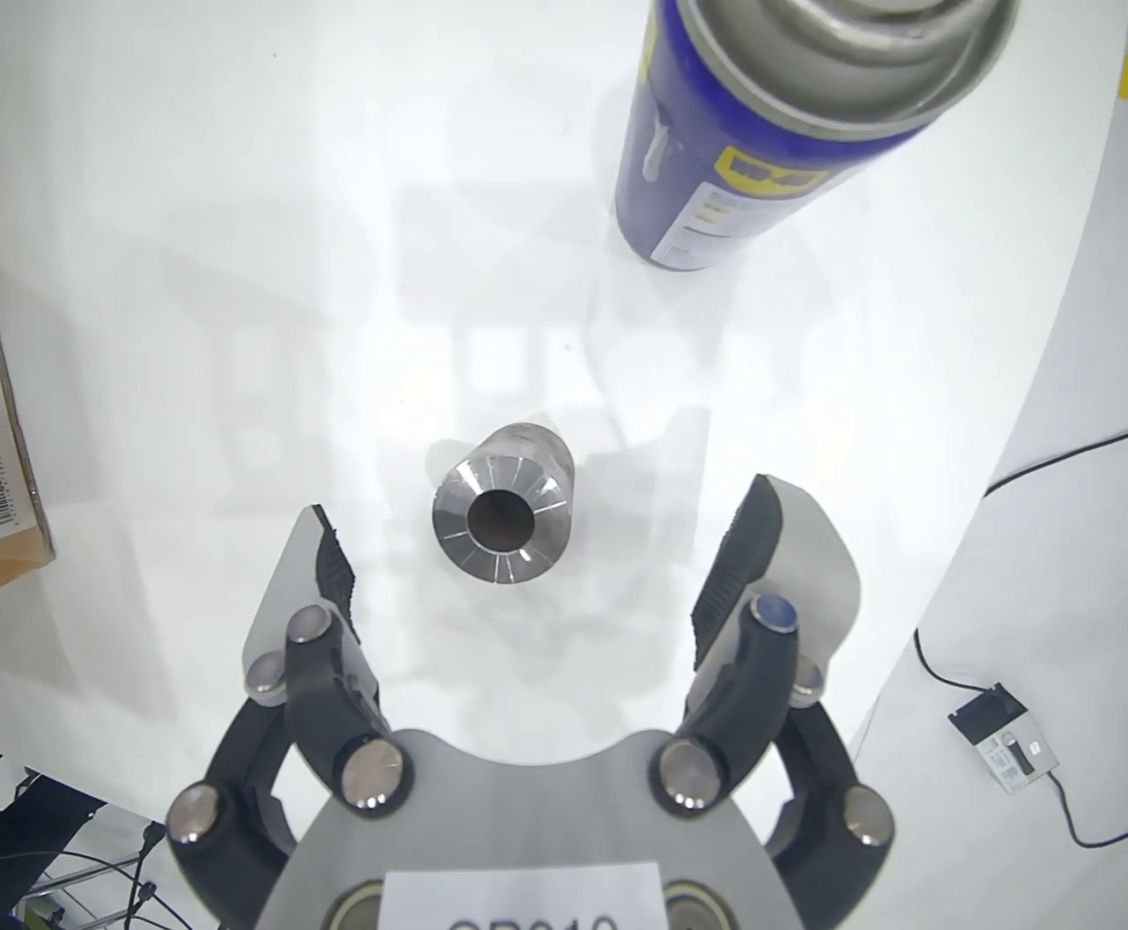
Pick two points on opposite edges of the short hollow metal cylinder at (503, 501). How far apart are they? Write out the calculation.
Real size ≈ 3.7 cm
Edge pixels: (436, 498), (571, 506)
Size in the image = √((571 - 436)² + (506 - 498)²) = 135 px
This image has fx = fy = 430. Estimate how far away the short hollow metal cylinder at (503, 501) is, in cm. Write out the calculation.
Distance = focal length · real size / size in the image = 430 · 3.7 / 135 = 11.8 cm
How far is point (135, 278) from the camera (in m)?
0.153
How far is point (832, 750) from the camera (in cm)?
7.2
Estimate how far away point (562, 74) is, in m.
0.121
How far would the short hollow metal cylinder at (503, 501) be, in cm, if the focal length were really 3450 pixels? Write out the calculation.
Distance = focal length · real size / size in the image = 3450 · 3.7 / 135 = 94.6 cm
